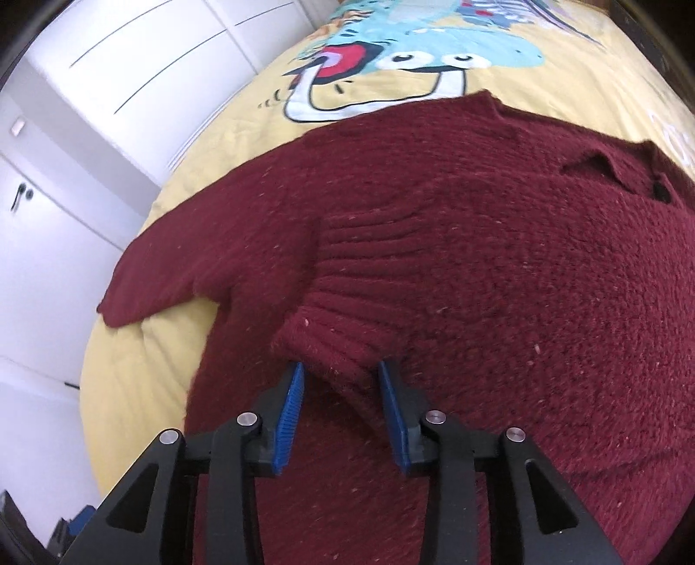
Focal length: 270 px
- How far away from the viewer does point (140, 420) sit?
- The estimated depth of point (140, 420) from the camera is 181 mm.
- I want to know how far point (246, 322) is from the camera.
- Judging by eye, point (246, 322) is 143 mm from the camera.
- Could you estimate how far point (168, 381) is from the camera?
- Measured from the camera, point (168, 381) is 174 mm away.
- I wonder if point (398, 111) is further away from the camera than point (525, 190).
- yes
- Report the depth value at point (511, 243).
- The photo places point (511, 243) at a depth of 107 mm.
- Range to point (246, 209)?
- The distance from the camera to point (246, 209) comes out to 191 mm.
